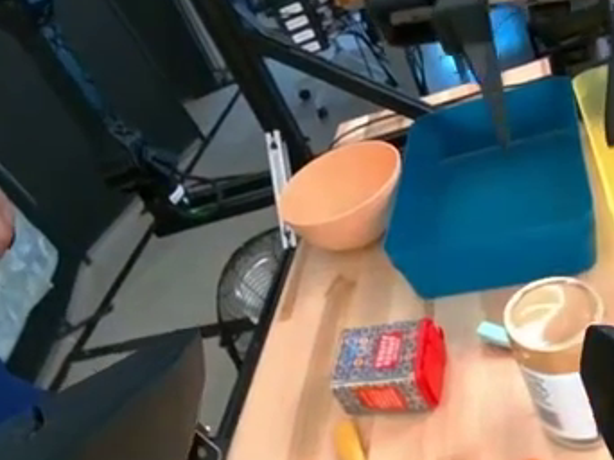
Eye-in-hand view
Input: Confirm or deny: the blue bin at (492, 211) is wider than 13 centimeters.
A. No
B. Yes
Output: B
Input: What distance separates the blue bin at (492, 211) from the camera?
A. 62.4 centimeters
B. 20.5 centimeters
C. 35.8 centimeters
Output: A
